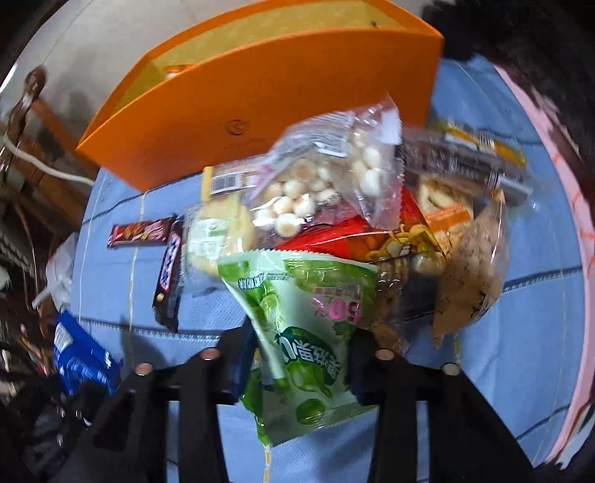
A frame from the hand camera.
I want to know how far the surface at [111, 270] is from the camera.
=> 22.4 centimeters
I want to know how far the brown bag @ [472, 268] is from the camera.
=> 9.6 centimeters
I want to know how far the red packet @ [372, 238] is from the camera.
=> 11.7 centimeters
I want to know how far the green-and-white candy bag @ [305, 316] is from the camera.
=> 9.6 centimeters
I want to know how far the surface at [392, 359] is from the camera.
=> 7.3 centimeters
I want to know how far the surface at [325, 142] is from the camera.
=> 10.1 centimeters
